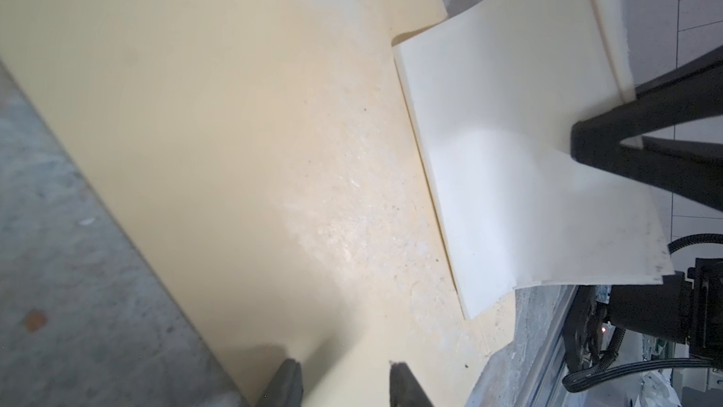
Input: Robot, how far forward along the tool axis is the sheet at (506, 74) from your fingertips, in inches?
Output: Approximately 2.9 inches
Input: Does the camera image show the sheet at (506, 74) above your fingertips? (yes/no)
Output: Yes
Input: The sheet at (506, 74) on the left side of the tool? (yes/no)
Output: No
